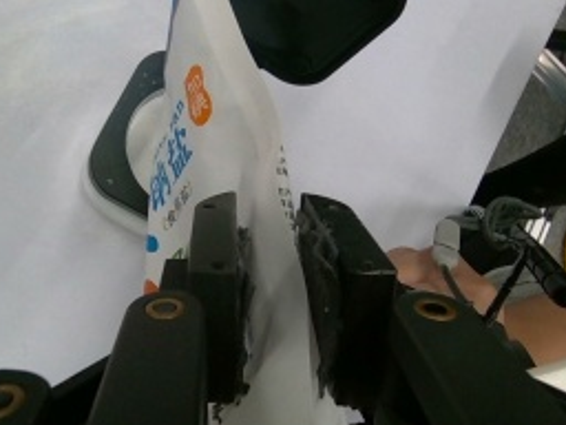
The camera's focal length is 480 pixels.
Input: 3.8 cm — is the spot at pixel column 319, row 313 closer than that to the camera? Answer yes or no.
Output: No
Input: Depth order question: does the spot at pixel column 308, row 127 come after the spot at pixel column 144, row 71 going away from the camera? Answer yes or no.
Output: Yes
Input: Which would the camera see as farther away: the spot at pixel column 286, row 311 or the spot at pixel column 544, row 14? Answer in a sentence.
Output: Of the spot at pixel column 286, row 311 and the spot at pixel column 544, row 14, the one farther from the camera is the spot at pixel column 544, row 14.
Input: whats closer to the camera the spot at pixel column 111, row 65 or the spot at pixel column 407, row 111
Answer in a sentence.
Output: Of the spot at pixel column 111, row 65 and the spot at pixel column 407, row 111, the shallower in depth is the spot at pixel column 111, row 65.
